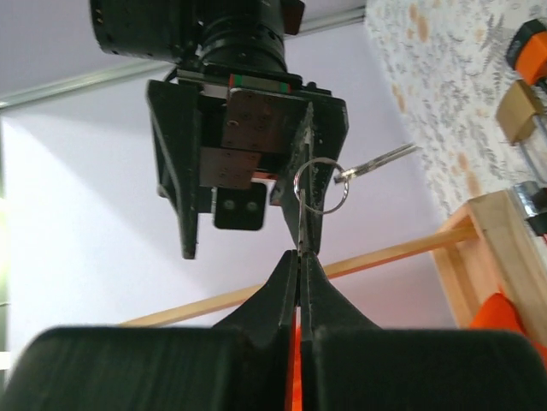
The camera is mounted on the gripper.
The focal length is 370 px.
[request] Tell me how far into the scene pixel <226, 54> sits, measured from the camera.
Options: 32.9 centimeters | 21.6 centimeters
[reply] 21.6 centimeters
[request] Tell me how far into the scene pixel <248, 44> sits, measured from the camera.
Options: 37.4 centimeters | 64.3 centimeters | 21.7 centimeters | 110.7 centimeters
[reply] 21.7 centimeters
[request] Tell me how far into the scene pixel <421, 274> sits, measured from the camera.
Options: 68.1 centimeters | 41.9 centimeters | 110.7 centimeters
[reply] 68.1 centimeters
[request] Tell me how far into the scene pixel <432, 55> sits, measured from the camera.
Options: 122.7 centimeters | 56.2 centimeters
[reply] 56.2 centimeters
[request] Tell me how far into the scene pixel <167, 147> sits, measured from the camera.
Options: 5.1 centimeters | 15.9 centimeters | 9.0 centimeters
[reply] 15.9 centimeters
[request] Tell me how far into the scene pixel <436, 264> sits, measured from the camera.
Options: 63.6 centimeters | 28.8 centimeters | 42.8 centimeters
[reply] 63.6 centimeters
